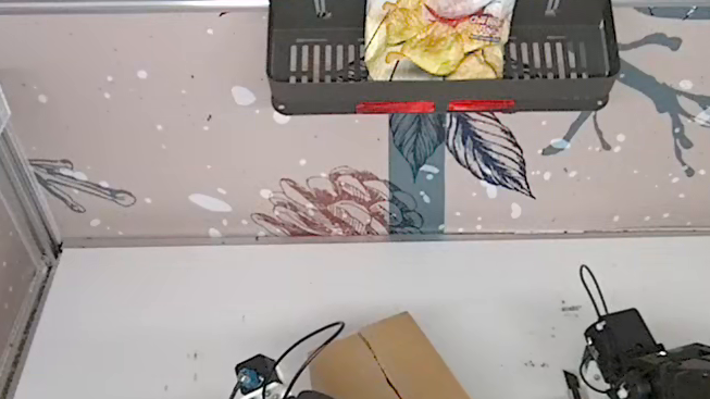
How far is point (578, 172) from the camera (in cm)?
120.8
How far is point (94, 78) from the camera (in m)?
1.069
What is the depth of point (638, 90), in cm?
109.8
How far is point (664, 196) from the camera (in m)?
1.230
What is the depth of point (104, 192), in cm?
121.3
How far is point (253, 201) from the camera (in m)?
1.235
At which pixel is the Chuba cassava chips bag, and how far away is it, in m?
(425, 26), 0.890 m
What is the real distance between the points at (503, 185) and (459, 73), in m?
0.352
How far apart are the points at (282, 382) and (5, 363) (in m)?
0.634
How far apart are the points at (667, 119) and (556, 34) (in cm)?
26.1
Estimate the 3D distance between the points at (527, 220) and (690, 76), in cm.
31.3
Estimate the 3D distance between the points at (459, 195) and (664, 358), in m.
0.552
